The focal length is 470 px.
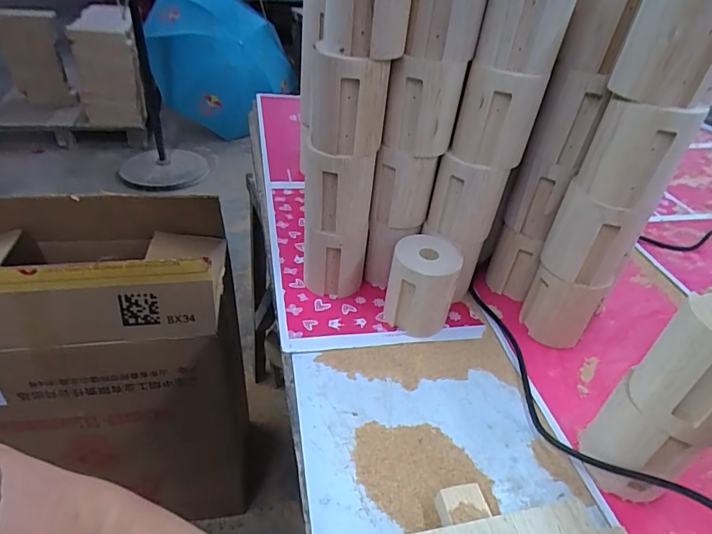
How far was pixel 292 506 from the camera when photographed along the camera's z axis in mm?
1044

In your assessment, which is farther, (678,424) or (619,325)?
(619,325)

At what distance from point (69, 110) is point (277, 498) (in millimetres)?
2271

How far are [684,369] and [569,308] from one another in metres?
0.199

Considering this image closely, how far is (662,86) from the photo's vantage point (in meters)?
0.409

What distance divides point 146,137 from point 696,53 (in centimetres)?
243.8

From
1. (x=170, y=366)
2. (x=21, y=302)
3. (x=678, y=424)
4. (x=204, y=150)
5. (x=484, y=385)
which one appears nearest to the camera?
(x=678, y=424)

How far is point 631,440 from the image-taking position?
15.86 inches

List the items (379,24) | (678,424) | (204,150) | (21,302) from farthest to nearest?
(204,150) → (21,302) → (379,24) → (678,424)

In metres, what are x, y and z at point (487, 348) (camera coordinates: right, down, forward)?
(0.159, 0.099, 0.568)

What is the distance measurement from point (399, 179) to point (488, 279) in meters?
0.226

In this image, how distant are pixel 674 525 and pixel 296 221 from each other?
59.5 centimetres

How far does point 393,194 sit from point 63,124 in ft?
8.128

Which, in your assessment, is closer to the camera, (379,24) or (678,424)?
(678,424)

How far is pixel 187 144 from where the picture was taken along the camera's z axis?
2.664m

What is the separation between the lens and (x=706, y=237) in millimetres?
795

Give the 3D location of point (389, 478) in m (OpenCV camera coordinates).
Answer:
(0.030, 0.192, 0.424)

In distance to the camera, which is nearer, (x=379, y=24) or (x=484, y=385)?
(x=379, y=24)

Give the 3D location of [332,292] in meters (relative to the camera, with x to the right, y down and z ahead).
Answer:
(-0.031, 0.034, 0.615)

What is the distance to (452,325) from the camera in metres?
0.604

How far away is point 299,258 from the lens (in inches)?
26.89

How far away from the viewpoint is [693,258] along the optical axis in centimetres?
75.4

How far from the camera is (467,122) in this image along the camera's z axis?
0.524 metres
